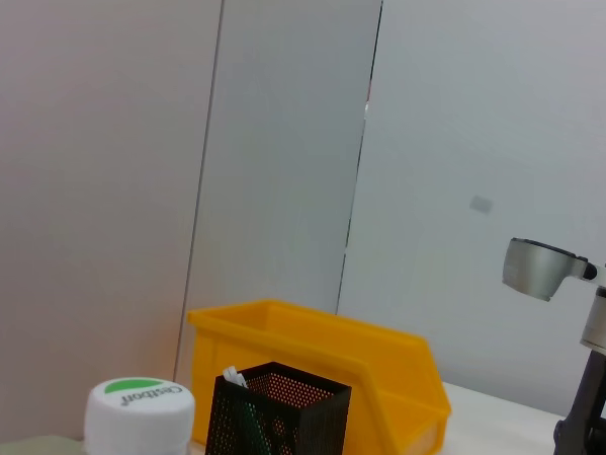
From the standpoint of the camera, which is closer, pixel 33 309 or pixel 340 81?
pixel 33 309

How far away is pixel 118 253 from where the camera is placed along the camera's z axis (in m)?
0.549

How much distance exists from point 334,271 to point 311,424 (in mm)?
588

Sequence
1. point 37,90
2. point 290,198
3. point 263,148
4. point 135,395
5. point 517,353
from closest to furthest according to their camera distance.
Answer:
point 135,395 < point 37,90 < point 263,148 < point 290,198 < point 517,353

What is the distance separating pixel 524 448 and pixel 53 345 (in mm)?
502

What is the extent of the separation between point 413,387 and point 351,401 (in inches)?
5.04

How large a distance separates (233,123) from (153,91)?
0.128 metres

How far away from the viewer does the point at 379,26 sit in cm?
99.0

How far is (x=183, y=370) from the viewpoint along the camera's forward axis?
2.154 ft

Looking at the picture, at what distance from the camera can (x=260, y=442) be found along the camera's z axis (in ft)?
1.321

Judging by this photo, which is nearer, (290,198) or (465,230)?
(290,198)

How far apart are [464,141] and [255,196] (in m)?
0.377

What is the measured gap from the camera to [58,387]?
1.689 feet

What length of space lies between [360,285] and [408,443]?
51.3 cm

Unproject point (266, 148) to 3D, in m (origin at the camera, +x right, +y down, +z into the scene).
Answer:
(-0.044, -0.095, 0.737)

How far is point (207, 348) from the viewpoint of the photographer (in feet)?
1.825

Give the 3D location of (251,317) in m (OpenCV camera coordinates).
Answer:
(-0.054, 0.094, 0.643)

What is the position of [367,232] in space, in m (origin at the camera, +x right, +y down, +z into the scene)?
(0.105, 0.008, 0.999)

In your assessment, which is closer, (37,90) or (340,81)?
(37,90)

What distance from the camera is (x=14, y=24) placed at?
43.0 centimetres

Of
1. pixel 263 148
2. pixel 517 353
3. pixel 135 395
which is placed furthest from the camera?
pixel 517 353

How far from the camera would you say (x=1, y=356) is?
0.464 meters

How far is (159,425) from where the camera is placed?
7.04 inches
